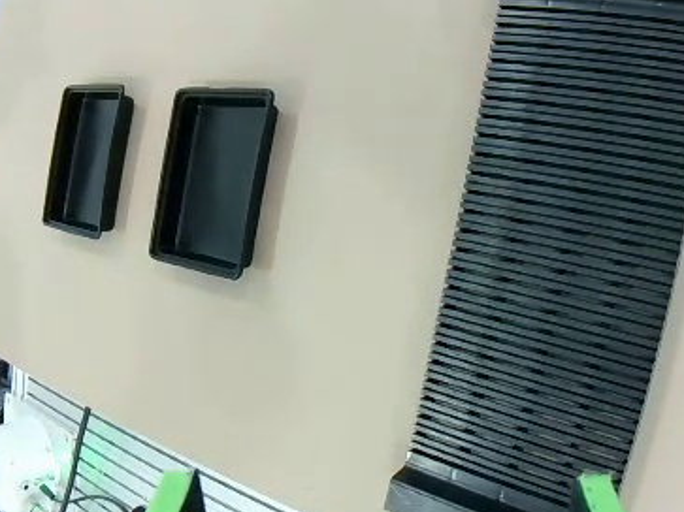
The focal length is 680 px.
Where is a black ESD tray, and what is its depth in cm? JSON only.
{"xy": [221, 128], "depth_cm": 70.4}
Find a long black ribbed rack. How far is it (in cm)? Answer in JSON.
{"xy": [566, 255], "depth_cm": 49.7}
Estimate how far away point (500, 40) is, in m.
0.519
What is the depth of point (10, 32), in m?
0.954
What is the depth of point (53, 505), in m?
1.056
